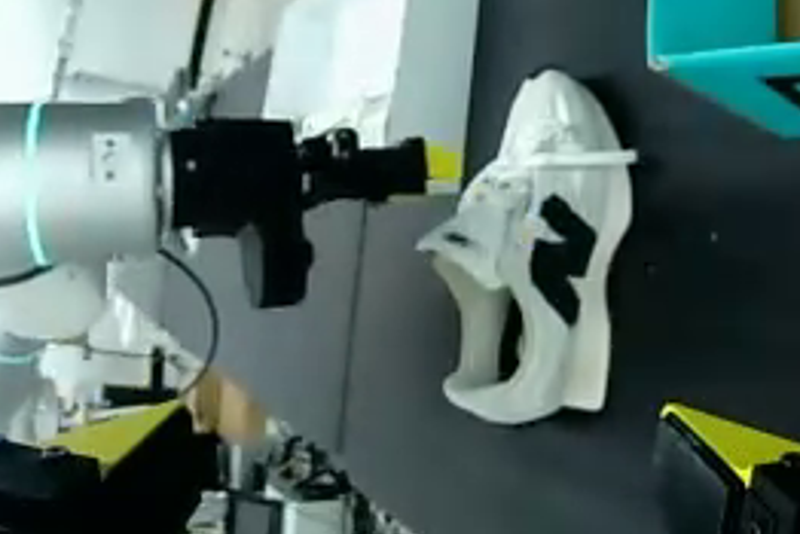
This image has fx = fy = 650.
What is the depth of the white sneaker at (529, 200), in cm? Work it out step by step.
Real size ≈ 28.2 cm
Endpoints: (497, 423), (548, 72)
Size in the image = √((548 − 497)² + (423 − 72)²) = 355 px
Depth = focal length × real size ÷ size in the image = 650 × 28.2 ÷ 355 = 51.6 cm
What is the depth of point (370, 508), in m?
2.04
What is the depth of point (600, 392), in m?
0.48
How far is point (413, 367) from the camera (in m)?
0.71
